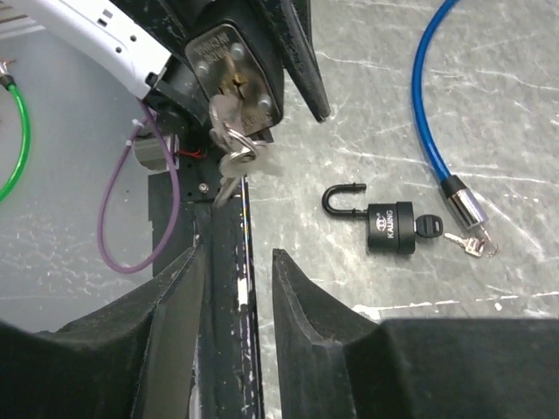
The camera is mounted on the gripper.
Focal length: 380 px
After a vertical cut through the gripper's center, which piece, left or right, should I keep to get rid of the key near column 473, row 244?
left
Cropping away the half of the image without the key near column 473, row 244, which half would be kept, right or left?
right
